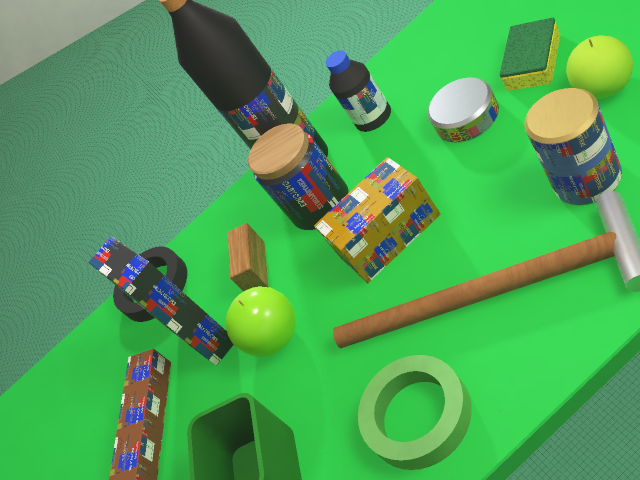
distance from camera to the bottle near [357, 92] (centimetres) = 107.2
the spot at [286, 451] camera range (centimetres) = 84.5
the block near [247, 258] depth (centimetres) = 102.1
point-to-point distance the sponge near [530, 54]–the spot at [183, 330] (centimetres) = 54.0
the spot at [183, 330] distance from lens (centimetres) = 95.2
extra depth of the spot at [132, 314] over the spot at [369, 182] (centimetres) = 15.6
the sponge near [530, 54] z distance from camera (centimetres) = 100.8
